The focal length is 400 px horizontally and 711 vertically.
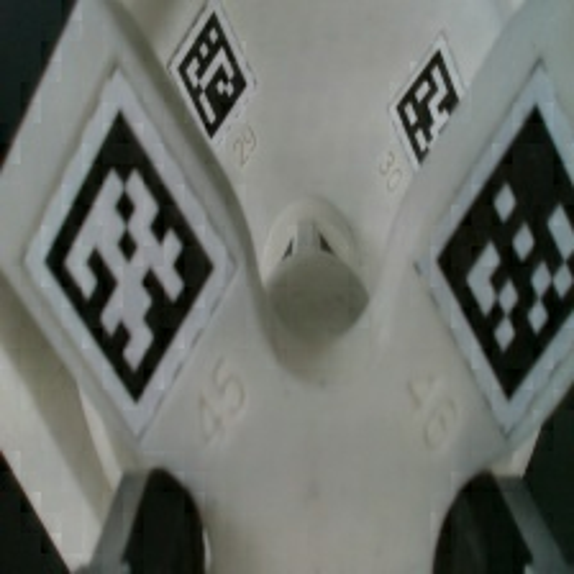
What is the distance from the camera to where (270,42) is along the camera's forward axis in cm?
16.1

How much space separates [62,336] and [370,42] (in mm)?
130

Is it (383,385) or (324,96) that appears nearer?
(383,385)

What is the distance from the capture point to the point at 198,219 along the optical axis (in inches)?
2.42

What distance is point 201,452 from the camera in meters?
0.070

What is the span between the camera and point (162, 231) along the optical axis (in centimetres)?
6.2

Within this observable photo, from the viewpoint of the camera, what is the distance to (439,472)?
0.236ft

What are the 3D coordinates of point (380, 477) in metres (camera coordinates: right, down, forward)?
(0.016, 0.020, 0.072)

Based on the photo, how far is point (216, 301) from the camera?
0.064 m

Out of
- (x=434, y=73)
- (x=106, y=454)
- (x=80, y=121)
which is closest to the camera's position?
(x=80, y=121)

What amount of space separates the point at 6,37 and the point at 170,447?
0.160m

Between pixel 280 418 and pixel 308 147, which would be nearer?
pixel 280 418

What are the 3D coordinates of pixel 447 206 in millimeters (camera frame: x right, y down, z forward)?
(23, -6, 61)

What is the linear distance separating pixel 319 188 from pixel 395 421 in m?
0.107

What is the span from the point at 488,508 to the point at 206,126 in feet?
0.436

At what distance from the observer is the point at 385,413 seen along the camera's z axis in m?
0.069

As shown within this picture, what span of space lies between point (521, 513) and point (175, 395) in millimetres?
61

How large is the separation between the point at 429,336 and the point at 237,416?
33 mm

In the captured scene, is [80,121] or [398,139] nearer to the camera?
[80,121]

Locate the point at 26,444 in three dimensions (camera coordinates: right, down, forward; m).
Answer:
(-0.111, 0.038, 0.170)

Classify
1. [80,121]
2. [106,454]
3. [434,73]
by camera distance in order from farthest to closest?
[106,454]
[434,73]
[80,121]

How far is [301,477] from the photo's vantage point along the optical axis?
0.237ft

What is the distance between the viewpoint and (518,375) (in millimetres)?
67
